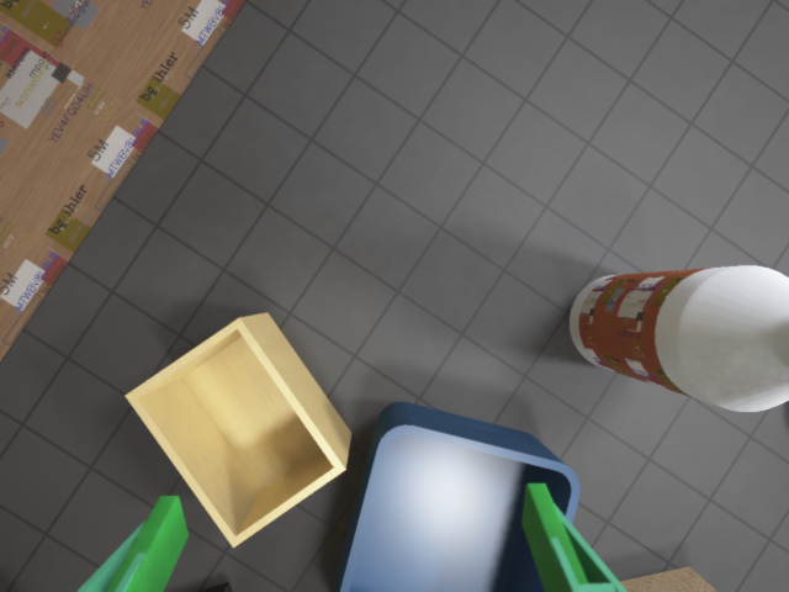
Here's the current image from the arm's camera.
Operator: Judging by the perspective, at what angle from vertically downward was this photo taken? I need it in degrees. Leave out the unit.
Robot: 2
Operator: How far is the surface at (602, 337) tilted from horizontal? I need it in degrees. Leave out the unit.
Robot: 90
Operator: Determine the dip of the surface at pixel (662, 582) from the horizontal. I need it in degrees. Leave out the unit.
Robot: 90
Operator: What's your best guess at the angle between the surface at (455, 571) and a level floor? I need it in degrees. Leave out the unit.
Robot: 0
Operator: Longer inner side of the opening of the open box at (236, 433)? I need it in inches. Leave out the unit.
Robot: 3.6
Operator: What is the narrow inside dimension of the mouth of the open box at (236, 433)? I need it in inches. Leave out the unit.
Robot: 2.5
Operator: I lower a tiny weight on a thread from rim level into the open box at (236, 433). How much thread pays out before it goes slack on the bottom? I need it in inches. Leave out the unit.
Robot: 2.4
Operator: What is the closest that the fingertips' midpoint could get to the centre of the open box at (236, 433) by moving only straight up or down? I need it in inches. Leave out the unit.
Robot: 2.8
